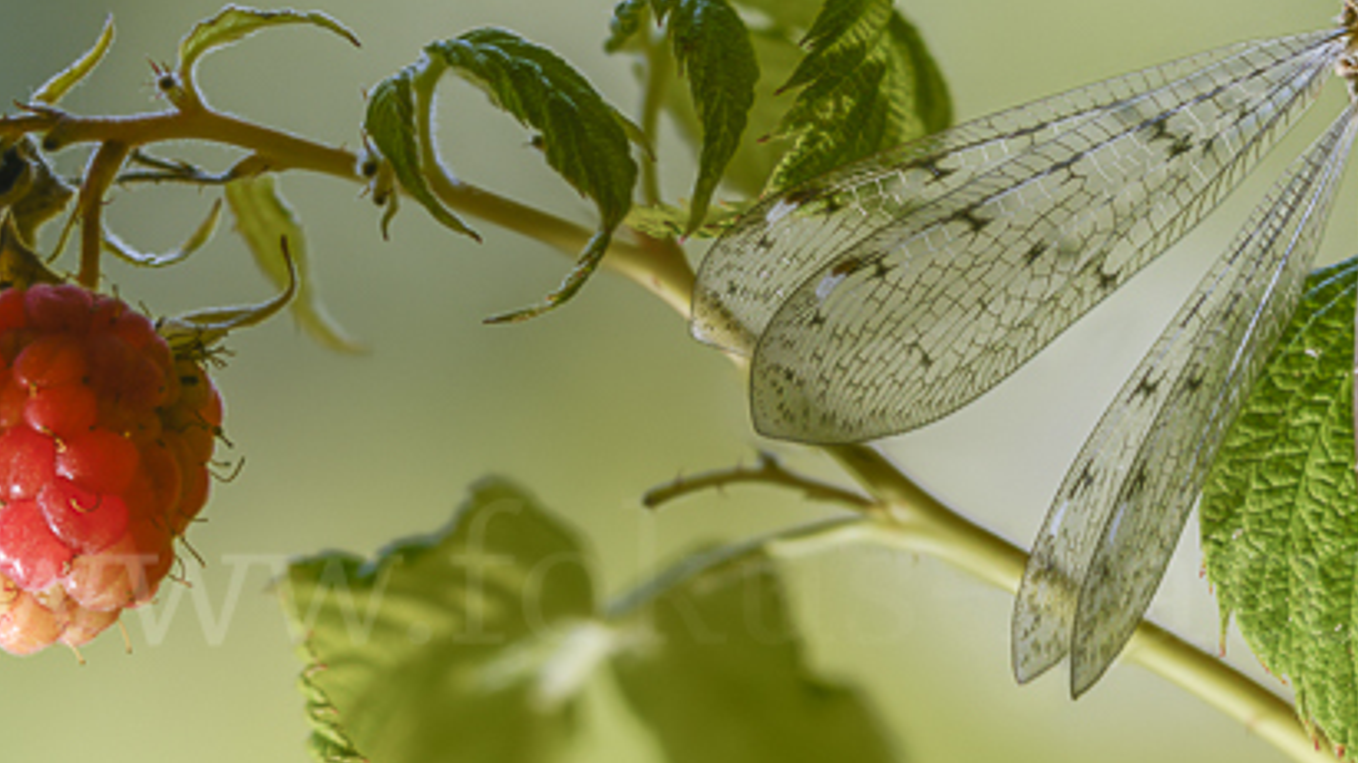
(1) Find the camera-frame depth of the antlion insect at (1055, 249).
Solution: roughly 8.2 cm
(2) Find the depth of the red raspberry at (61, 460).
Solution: roughly 6.9 cm
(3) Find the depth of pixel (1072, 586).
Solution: roughly 7.6 cm
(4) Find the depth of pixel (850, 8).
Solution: roughly 7.7 cm
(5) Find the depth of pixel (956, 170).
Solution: roughly 7.9 cm
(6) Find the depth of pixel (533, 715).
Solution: roughly 10.9 cm
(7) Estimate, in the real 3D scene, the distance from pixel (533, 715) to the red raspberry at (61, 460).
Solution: roughly 4.5 cm
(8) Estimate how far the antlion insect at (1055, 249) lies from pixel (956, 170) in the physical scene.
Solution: roughly 0.7 cm
